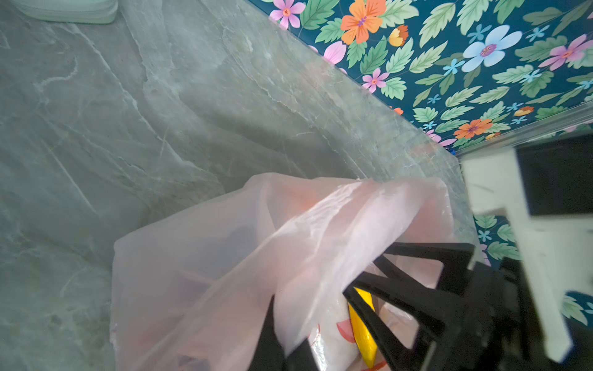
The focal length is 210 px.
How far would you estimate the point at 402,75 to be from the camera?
1.542 ft

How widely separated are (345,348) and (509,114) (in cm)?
71.6

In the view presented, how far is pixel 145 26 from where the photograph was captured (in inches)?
8.87

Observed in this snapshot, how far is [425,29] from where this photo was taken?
386 millimetres

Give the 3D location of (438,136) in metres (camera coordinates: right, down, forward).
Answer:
(0.476, -0.148, 0.643)

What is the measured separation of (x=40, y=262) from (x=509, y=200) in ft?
0.914

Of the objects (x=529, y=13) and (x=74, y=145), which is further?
(x=529, y=13)

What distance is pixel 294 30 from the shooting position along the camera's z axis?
0.397 metres

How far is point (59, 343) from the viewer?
0.443ft

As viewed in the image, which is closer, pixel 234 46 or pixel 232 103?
pixel 232 103

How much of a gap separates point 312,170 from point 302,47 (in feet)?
0.741

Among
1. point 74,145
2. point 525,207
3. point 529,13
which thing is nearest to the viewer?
point 525,207

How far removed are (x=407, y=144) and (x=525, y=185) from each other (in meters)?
0.462

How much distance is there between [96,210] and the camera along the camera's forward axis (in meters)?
0.163

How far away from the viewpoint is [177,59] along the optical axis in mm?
235

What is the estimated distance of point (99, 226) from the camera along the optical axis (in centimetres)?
16.1

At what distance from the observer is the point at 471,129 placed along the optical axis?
2.011 feet

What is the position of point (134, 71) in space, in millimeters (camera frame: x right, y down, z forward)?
(-151, -109, 207)

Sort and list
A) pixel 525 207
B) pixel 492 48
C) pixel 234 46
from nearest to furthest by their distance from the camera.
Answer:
pixel 525 207, pixel 234 46, pixel 492 48

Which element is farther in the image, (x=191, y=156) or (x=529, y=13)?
(x=529, y=13)

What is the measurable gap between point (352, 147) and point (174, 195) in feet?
0.981

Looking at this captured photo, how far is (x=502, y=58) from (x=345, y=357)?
607 mm

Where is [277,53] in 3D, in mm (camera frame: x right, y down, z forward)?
(-13, -201, 333)
